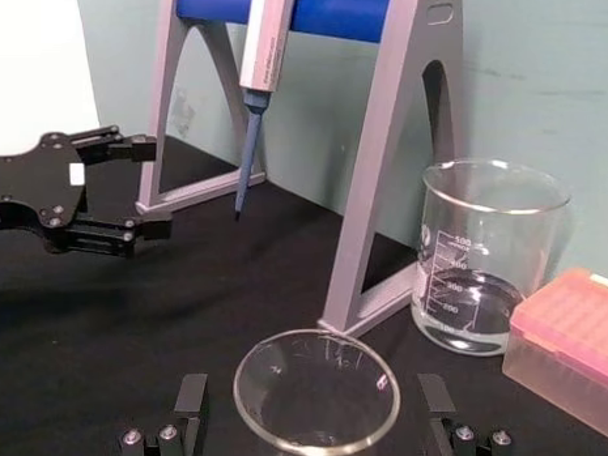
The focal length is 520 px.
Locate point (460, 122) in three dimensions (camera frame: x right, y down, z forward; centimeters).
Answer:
(11.8, -8.0, 39.0)

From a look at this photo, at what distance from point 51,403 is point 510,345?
30.0 centimetres

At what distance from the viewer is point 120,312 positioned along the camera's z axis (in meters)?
0.406

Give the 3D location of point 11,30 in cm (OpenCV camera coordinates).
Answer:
(-52.4, -35.3, 89.6)

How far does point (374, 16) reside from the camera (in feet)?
1.096

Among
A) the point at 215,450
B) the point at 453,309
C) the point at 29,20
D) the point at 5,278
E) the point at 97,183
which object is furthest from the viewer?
the point at 29,20

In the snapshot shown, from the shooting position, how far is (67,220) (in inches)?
11.74

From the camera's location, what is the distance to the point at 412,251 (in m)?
0.500

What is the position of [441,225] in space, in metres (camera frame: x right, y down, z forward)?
(0.090, -0.002, 0.342)

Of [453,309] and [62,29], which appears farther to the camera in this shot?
[62,29]

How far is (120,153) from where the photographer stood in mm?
365

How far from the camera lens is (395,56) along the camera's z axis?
0.318m

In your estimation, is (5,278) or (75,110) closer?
(5,278)

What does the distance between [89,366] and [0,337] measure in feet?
0.273

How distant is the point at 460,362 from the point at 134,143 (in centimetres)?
27.9

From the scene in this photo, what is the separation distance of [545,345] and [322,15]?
266 millimetres

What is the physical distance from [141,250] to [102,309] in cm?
9.6

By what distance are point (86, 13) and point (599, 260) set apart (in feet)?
3.040

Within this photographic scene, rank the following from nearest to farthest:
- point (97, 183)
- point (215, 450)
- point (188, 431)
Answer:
point (188, 431)
point (215, 450)
point (97, 183)

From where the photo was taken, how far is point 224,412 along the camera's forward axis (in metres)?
0.319

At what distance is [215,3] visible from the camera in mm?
453

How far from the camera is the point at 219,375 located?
0.348 m

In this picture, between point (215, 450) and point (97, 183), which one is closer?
point (215, 450)
